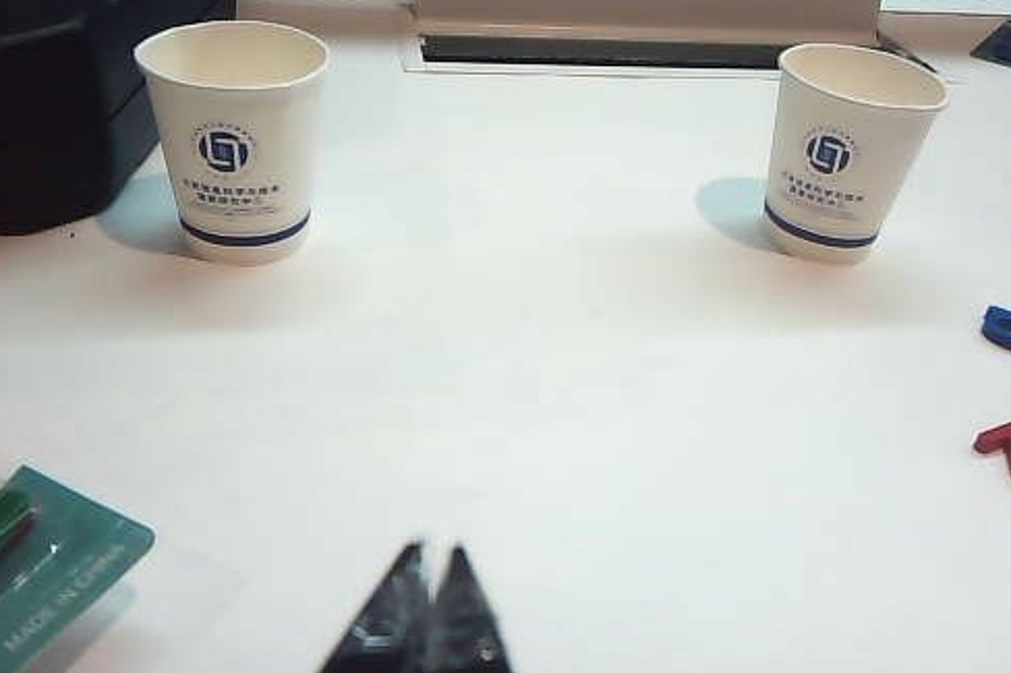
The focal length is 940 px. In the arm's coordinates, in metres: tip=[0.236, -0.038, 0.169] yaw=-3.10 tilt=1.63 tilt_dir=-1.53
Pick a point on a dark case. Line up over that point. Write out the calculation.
Dark case: pixel (30, 38)
Spot straight below the gripper: below the image
Error right in the image ≈ -0.184 m
Error up in the image ≈ 0.292 m
Image right, in the arm's axes = (cos(yaw), sin(yaw)) = (cos(-3.10), sin(-3.10)) = (-0.999, -0.042)
Image up, in the arm's axes = (-sin(yaw), cos(yaw)) = (0.042, -0.999)
Move = error right × image right + error up × image up = -0.184 × (-0.999, -0.042) + 0.292 × (0.042, -0.999) = (0.196, -0.284) m
Target = tip + move = (0.236, -0.038) + (0.196, -0.284) = (0.432, -0.322) m
Length of the move = √(0.196² + (-0.284)²) = 0.345 m
Lined up already (within 0.02 m)? 0.345 ≥ 0.02, so no
